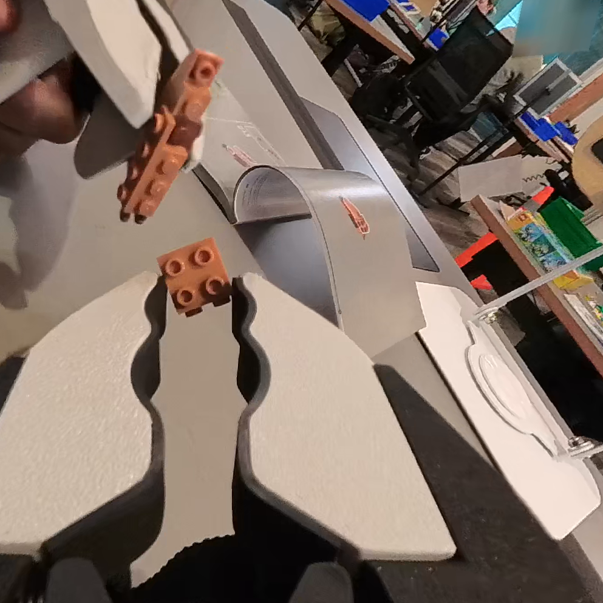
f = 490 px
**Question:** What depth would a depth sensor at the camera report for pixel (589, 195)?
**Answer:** Roughly 48.6 cm

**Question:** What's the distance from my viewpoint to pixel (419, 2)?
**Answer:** Roughly 468.7 cm

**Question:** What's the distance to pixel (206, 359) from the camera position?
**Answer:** Roughly 24.4 cm

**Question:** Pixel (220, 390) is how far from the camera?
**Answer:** Roughly 23.9 cm

